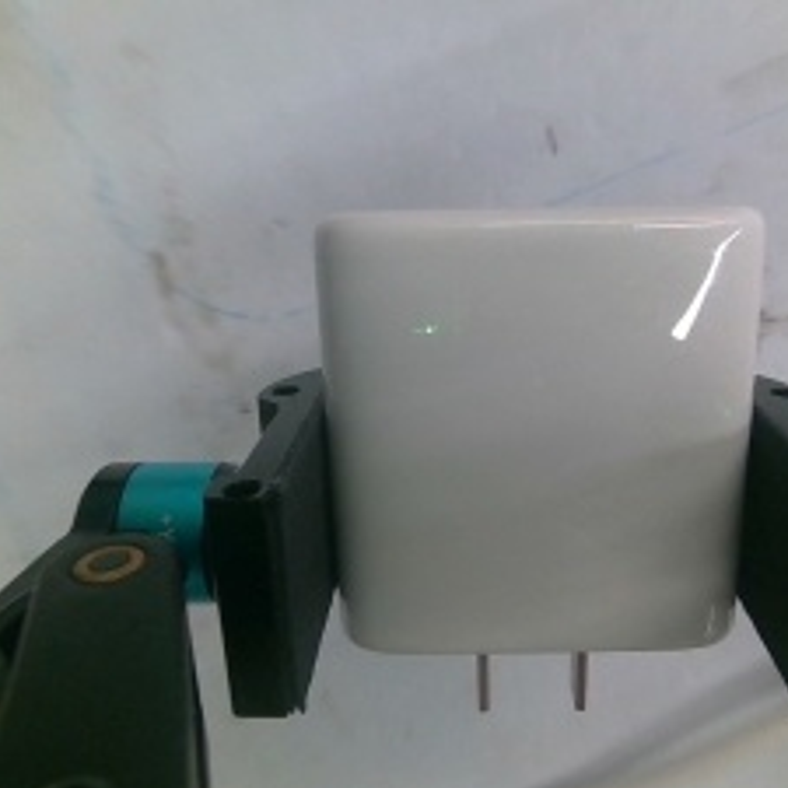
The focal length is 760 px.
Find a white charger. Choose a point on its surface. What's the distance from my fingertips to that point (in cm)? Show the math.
Where the fingertips would meet: pixel (526, 434), depth ~ 11.2 cm
White charger: pixel (537, 337), depth ~ 8.4 cm
Forward = object depth - fingertip depth = 8.4 - 11.2 = -2.8 cm
Right of the fingertips ~ -0.1 cm
Down from the fingertips ~ -1.1 cm
Total distance = sqrt(forward**2 + right**2 + down**2) = sqrt((-2.8)**2 + (-0.1)**2 + (-1.1)**2) = 3.0 cm
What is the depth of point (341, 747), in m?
0.18
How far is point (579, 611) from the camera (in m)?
0.09
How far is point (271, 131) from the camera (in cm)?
15.4
